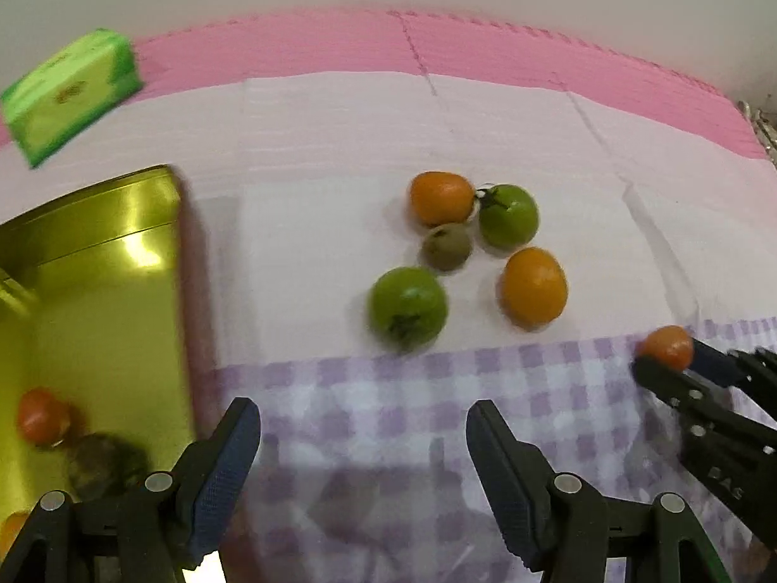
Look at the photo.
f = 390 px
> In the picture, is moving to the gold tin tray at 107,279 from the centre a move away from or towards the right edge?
Away from.
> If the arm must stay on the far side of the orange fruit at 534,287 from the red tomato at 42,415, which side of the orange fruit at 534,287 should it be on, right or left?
Right.
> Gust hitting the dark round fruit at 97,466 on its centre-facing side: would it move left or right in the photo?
Left.
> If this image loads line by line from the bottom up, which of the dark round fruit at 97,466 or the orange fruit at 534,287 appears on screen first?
The dark round fruit.
